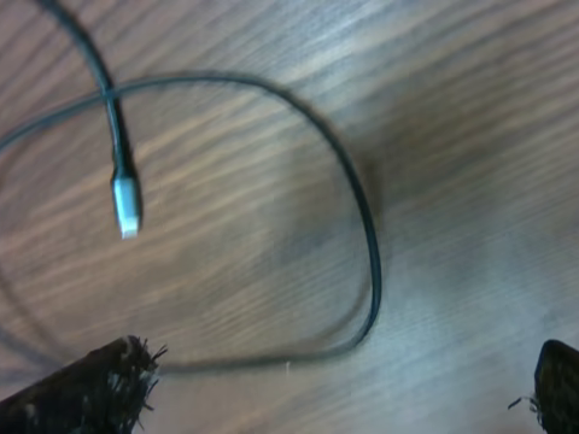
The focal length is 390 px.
**Question:** Distance and direction, both horizontal and vertical, from the gripper's aim to the silver-tipped plug seen at <127, 197>? Roughly is fine.
**Answer:** left: 4 in; up: 0 in

**Question:** If I'm looking through this camera, how far away is the silver-tipped plug seen at <127, 197>? Roughly is fine.
**Answer:** roughly 7 in

